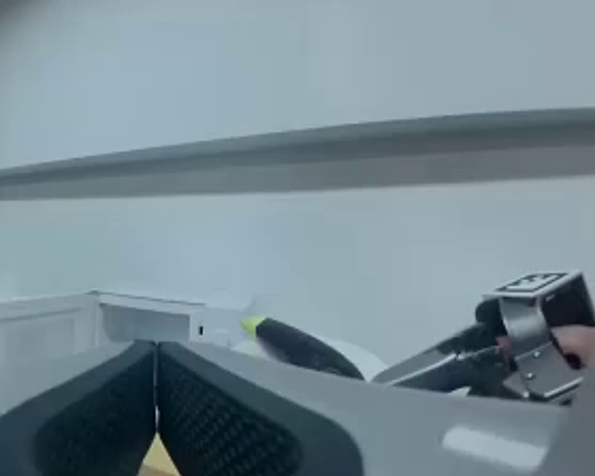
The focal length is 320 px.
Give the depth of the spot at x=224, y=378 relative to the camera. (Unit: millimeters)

It's about 87 millimeters away.

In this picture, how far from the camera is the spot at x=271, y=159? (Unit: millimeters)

Estimated at 1150 millimeters.

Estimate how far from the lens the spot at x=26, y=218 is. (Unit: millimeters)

1316 millimeters from the camera.

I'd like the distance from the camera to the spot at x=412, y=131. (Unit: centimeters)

The spot at x=412, y=131 sits about 104.9 centimeters away.

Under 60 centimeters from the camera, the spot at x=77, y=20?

No.

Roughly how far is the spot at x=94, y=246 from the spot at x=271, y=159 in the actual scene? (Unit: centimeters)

About 86.4 centimeters apart.

